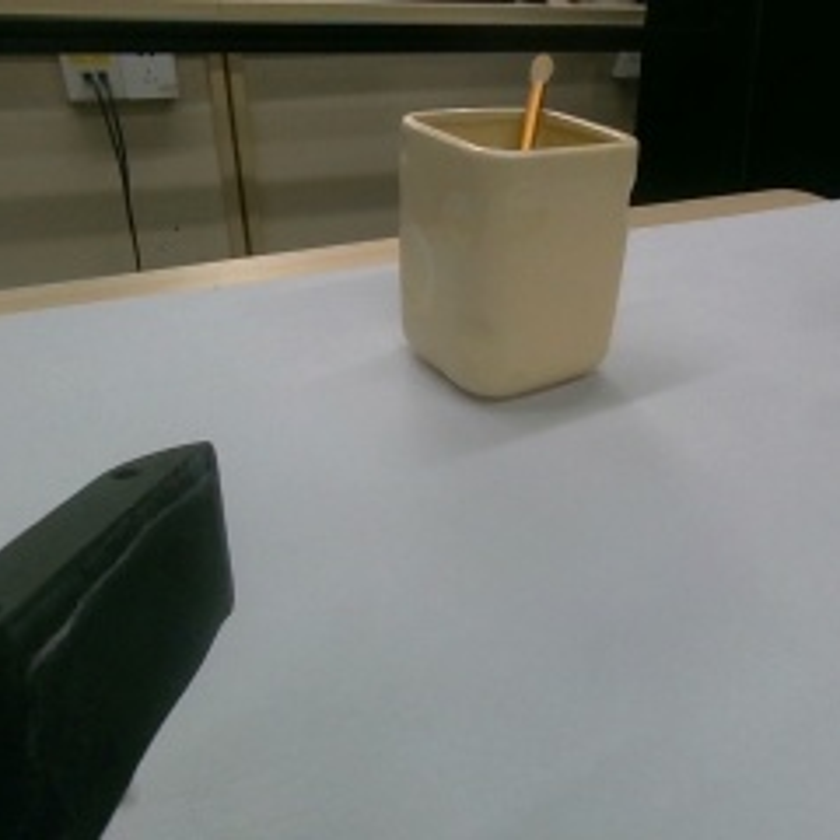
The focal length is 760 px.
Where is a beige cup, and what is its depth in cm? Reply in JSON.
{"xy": [509, 215], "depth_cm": 28.9}
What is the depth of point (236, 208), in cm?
145.9
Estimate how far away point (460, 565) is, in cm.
25.1
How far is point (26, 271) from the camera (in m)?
1.29
